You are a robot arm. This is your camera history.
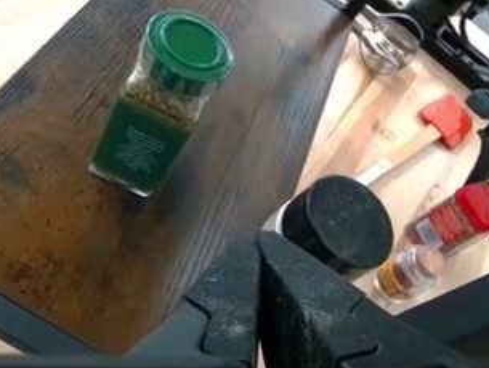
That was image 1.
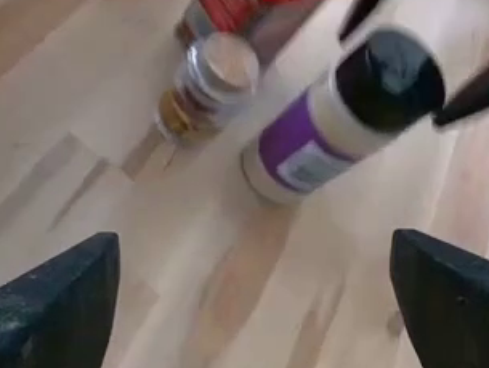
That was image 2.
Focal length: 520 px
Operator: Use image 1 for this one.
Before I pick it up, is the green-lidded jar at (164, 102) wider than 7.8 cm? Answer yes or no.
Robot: No
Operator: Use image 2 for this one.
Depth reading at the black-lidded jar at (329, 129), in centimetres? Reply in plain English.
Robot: Roughly 24.0 cm.
